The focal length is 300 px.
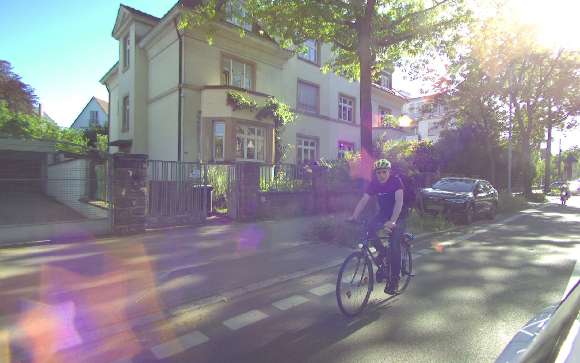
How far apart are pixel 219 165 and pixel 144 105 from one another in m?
6.23

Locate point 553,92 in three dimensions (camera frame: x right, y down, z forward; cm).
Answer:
(2532, -820, 2959)

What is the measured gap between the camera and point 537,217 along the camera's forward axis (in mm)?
12522

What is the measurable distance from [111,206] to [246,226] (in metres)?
3.24

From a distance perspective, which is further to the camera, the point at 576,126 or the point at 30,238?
the point at 576,126

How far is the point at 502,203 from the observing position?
14.7m

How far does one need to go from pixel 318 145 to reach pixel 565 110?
29432 mm

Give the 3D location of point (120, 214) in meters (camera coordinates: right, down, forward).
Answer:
(-3.84, 0.71, 6.80)

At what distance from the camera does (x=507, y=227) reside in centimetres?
991

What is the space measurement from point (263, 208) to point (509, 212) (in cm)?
1248

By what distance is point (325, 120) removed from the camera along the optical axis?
64.3ft

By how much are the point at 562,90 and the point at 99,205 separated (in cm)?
3454

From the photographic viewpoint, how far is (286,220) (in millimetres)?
9466

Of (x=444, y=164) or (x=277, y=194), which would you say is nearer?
(x=277, y=194)

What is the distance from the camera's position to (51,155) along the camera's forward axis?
17709 mm

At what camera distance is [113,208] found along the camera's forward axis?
23.2 ft

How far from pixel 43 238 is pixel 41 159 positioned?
16620 millimetres

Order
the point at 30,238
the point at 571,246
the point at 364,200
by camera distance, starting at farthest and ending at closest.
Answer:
the point at 571,246 > the point at 30,238 > the point at 364,200

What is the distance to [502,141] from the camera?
32.9 m

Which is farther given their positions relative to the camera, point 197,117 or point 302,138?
point 302,138

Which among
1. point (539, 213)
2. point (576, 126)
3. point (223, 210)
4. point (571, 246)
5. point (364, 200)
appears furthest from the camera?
point (576, 126)

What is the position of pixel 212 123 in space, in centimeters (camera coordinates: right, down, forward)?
(-343, -243, 1330)

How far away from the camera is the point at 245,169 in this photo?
30.3ft
